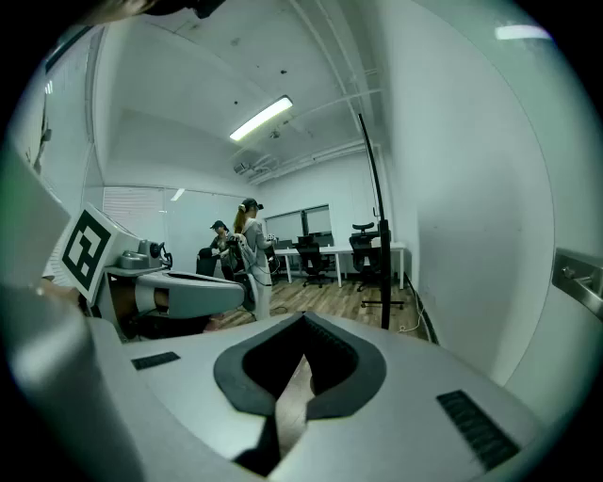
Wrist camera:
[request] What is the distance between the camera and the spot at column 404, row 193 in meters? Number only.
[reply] 2.11
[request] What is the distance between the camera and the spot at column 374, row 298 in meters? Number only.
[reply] 2.02
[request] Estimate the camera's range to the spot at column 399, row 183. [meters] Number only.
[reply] 2.33
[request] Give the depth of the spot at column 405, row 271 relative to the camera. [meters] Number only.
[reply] 2.55
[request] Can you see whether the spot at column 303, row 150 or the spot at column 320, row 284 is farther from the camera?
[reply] spot at column 303, row 150
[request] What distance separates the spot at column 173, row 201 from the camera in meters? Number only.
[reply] 2.32
